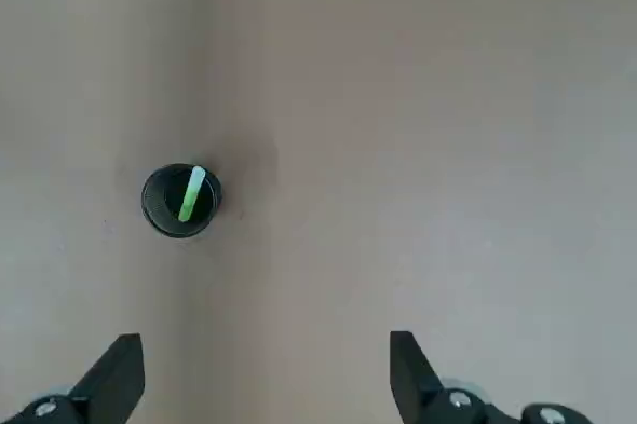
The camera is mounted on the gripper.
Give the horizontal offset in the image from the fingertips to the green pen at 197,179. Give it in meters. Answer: 0.107 m left, more or less.
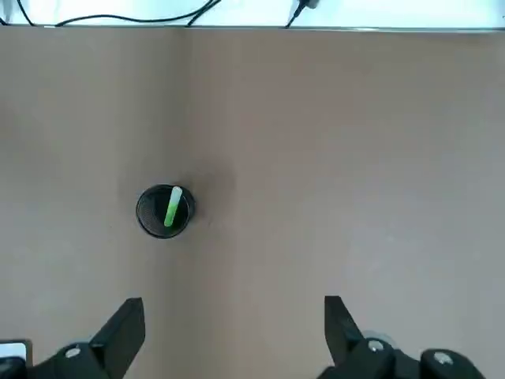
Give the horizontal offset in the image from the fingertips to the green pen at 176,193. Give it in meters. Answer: 0.119 m left, more or less.
